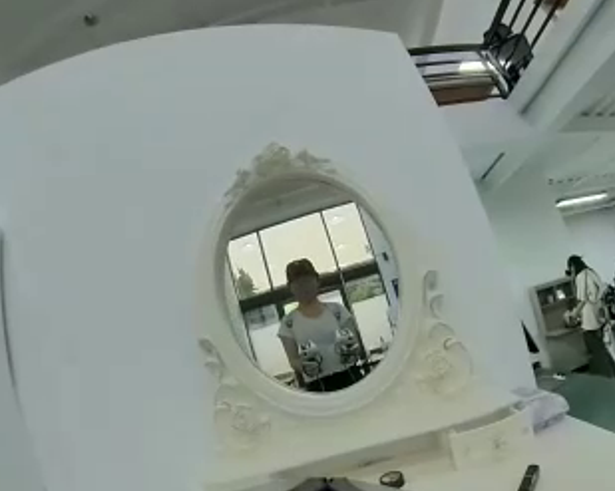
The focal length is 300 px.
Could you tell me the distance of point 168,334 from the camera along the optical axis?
736mm

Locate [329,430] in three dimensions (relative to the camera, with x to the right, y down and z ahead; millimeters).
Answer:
(48, 432, 616)

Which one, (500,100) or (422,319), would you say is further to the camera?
(500,100)

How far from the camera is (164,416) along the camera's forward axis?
675mm

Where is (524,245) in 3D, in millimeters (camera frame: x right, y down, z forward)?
(2785, -142, 3427)

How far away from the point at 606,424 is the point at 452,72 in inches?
137.79

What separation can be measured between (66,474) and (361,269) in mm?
1174

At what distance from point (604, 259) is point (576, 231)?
2.144ft

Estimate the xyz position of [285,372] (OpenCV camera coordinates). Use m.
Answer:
(-0.059, 0.314, 0.704)

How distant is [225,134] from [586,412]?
9.928 ft

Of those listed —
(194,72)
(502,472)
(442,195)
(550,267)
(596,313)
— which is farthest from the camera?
(550,267)

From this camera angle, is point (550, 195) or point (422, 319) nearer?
point (422, 319)

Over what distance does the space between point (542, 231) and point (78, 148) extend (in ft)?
15.253

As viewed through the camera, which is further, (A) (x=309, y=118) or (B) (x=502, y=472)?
(A) (x=309, y=118)

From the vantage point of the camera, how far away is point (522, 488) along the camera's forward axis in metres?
0.276

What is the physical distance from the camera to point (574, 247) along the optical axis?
11.533 feet

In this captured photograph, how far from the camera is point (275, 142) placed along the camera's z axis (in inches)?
34.14

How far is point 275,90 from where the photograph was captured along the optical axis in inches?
36.94

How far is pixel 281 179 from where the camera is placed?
0.828 m

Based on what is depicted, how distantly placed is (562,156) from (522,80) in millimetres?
1591

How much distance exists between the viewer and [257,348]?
733 mm

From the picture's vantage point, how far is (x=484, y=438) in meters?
0.415

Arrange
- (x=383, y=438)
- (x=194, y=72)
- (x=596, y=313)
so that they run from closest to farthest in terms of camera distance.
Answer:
(x=383, y=438) < (x=194, y=72) < (x=596, y=313)
